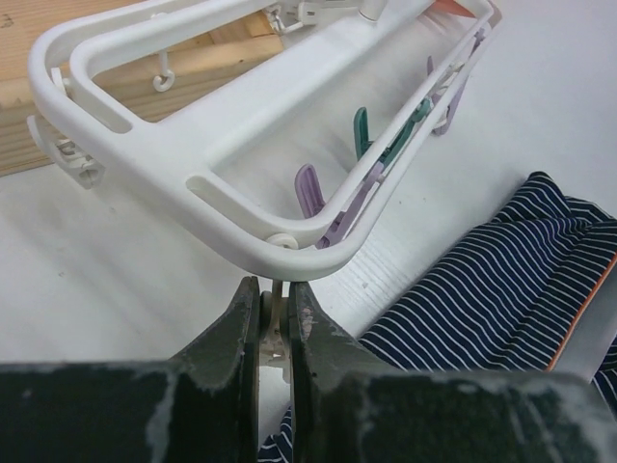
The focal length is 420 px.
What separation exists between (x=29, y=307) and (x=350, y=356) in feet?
0.614

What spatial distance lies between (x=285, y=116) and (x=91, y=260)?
130 mm

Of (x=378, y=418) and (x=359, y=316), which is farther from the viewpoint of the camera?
(x=359, y=316)

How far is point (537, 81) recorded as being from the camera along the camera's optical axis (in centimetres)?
40.4

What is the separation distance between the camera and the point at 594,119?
0.409 m

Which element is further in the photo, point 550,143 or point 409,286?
point 550,143

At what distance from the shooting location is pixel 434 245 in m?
0.291

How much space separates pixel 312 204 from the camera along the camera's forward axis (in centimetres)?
25.5

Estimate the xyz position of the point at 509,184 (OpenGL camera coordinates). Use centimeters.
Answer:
(15.8, 3.7, -33.8)

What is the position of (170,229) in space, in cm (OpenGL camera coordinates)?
(-8.0, 0.1, -23.5)

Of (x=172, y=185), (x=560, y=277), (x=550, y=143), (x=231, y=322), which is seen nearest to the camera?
(x=231, y=322)

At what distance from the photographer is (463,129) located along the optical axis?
1.133 ft

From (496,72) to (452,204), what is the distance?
161mm

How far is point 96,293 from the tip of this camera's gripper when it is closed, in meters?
0.116

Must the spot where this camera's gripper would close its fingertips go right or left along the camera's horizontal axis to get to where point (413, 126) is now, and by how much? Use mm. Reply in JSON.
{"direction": "right", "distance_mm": 59}

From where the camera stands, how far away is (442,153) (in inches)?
12.87

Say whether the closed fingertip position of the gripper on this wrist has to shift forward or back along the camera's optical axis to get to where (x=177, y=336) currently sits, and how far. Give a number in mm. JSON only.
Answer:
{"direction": "forward", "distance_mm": 65}

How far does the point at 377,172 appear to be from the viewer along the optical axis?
6.66 inches

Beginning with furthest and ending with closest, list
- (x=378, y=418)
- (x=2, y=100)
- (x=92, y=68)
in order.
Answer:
1. (x=2, y=100)
2. (x=92, y=68)
3. (x=378, y=418)

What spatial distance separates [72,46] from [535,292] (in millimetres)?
295

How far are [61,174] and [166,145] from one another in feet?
0.433

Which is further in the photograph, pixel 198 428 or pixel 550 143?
pixel 550 143

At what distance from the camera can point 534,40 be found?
43.0cm

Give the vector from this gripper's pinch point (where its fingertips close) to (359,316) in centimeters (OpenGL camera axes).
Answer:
(4.1, -3.2, -10.3)

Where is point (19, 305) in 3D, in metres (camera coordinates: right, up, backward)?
(-0.142, -0.036, -0.195)

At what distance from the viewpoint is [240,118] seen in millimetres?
154

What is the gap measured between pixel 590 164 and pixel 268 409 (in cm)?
40.5
